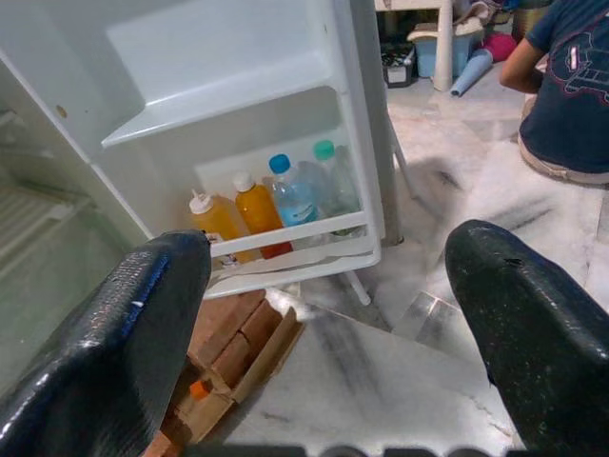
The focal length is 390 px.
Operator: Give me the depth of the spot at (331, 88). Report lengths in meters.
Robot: Close to 0.499 m.
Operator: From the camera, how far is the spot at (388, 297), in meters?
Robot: That's 0.952 m.
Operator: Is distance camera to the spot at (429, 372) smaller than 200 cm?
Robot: yep
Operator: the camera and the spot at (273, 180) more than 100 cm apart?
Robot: nope
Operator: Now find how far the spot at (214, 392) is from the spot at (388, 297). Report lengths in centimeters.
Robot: approx 46.1 cm
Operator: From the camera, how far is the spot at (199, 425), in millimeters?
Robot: About 831 mm.
